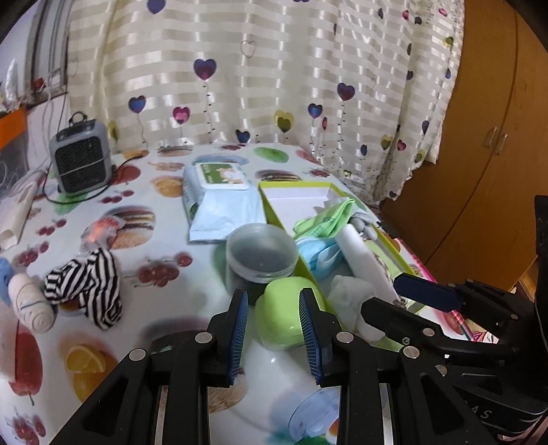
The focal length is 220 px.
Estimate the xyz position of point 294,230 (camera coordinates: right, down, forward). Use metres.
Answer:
(0.031, 0.011, 0.328)

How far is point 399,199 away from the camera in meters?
0.974

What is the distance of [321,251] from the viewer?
0.253m

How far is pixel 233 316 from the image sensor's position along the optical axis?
92 millimetres

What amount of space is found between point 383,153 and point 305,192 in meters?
0.666

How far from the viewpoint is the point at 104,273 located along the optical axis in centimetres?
17.0

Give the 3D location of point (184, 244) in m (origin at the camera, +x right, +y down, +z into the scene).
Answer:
(-0.115, 0.027, 0.270)

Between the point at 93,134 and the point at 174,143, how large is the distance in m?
0.283

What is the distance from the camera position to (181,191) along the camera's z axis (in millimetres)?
362

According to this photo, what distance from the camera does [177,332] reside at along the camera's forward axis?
0.589 ft

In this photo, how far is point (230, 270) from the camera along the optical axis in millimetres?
203

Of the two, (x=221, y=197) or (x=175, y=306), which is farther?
(x=221, y=197)

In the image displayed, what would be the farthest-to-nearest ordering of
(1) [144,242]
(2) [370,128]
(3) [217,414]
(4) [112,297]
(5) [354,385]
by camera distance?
1. (2) [370,128]
2. (1) [144,242]
3. (4) [112,297]
4. (3) [217,414]
5. (5) [354,385]

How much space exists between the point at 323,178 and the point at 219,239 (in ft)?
1.077

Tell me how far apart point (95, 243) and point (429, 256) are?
1165 millimetres

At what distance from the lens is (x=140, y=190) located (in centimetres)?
34.6

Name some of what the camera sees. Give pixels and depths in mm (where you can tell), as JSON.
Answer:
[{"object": "black-and-white striped cloth", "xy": [88, 285], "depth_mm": 168}, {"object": "small grey heater", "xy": [81, 162]}, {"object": "rolled white sock", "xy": [30, 306]}, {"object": "lime-green lidded container", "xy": [288, 312], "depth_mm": 160}, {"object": "clear round tub", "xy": [261, 252]}, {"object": "worktop", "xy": [171, 216], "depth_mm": 306}]

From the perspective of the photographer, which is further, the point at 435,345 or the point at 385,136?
the point at 385,136
